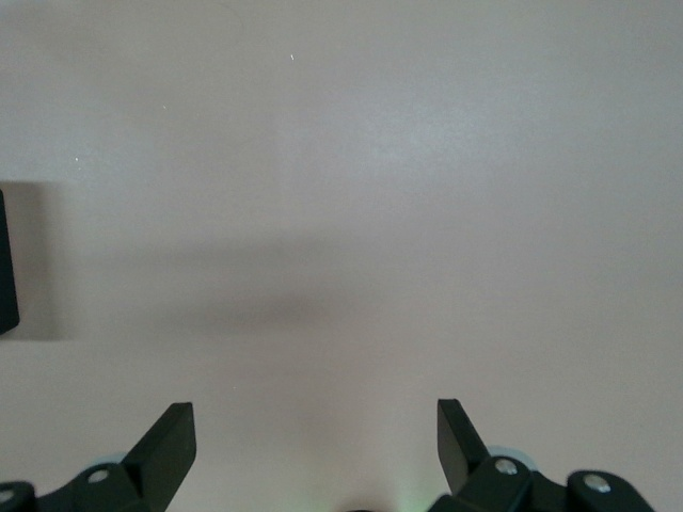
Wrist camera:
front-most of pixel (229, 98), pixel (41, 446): pixel (229, 98)
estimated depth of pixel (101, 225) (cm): 63.4
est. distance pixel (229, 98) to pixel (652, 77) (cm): 59.1
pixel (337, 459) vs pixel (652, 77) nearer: pixel (652, 77)
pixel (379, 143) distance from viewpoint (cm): 59.6
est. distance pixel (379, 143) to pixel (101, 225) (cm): 44.3
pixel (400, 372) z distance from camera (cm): 66.4
